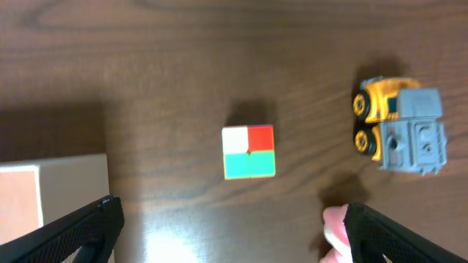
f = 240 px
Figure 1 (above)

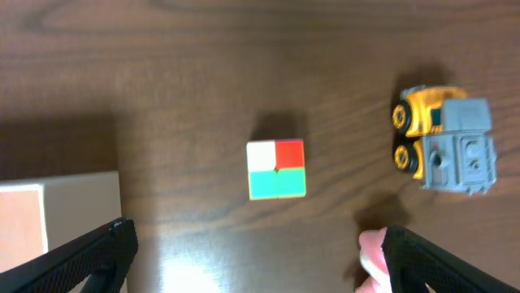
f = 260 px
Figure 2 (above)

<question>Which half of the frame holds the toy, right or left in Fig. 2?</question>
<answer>right</answer>
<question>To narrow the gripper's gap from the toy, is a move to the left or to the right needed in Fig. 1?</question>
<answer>right</answer>
